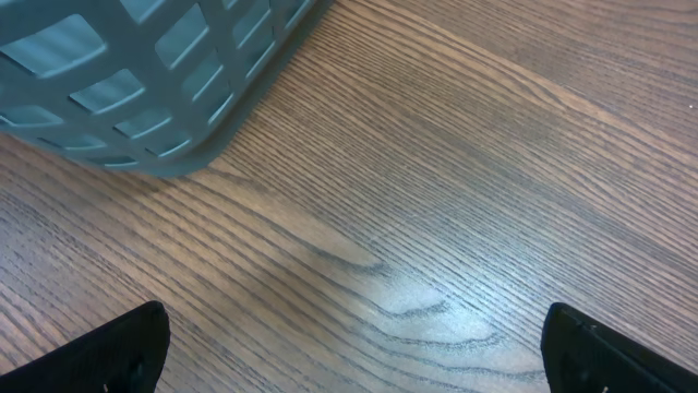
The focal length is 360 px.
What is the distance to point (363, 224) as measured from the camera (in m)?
0.201

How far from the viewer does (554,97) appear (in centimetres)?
22.8

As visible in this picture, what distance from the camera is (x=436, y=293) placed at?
18.9 cm

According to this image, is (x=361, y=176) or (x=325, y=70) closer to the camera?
(x=361, y=176)

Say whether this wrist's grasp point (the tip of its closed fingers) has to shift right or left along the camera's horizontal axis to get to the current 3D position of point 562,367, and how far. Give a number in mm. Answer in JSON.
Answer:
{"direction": "right", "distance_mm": 49}

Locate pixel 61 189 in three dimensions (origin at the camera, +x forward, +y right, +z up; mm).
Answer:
(207, -171, 5)

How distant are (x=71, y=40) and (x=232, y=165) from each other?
13.8cm

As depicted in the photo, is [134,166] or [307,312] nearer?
[134,166]

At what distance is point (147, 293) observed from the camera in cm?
18.9

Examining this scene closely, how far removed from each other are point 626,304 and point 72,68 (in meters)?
0.259

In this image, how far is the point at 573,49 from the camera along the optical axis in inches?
9.46

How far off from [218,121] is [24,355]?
0.511 ft

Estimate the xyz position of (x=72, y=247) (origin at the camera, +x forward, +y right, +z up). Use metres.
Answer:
(0.197, -0.156, -0.028)

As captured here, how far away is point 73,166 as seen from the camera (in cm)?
21.2

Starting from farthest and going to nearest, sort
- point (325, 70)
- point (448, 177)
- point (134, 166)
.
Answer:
point (325, 70) → point (448, 177) → point (134, 166)

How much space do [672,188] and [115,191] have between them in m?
0.330

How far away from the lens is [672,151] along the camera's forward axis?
0.216 meters

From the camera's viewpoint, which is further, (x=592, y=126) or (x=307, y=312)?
(x=592, y=126)

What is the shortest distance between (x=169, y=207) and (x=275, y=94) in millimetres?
95

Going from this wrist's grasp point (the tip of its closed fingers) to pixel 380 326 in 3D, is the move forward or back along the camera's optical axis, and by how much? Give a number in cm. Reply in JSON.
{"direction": "forward", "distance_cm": 8.8}

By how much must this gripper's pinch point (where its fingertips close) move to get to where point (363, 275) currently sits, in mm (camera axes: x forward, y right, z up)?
(97, 8, -8)

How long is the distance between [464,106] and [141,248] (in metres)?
0.210

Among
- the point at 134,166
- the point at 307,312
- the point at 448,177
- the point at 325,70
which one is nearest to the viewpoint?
the point at 134,166

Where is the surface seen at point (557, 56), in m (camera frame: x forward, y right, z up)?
(0.238, 0.141, 0.096)

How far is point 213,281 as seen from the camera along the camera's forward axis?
19.1 centimetres

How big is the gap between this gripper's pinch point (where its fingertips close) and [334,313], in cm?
9.5

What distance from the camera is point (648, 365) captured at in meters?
0.062
